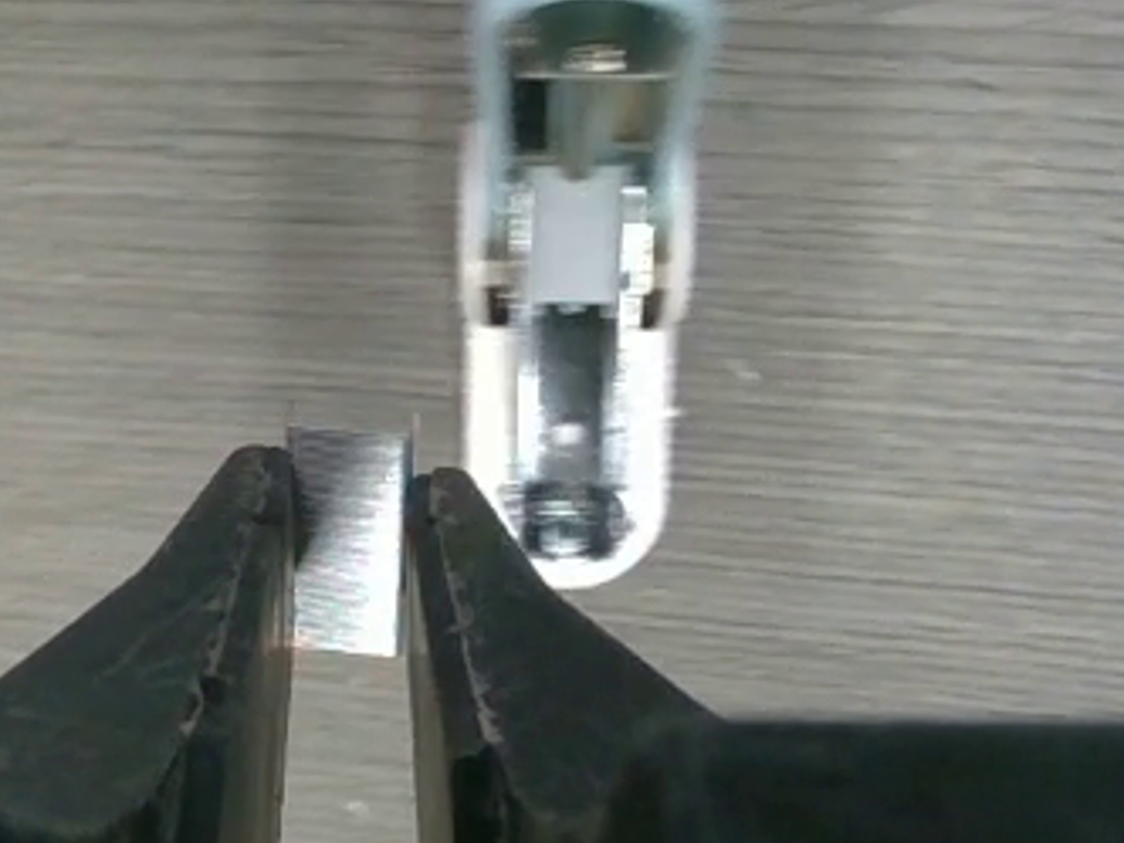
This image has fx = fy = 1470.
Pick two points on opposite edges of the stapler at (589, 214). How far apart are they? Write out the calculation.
Actual span ≈ 2.8 cm
Endpoints: (462, 207), (692, 220)
Span in pixels = √((692 - 462)² + (220 - 207)²) = 230 px
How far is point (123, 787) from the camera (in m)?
0.069
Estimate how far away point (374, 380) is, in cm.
21.1
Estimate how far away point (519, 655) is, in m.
0.093
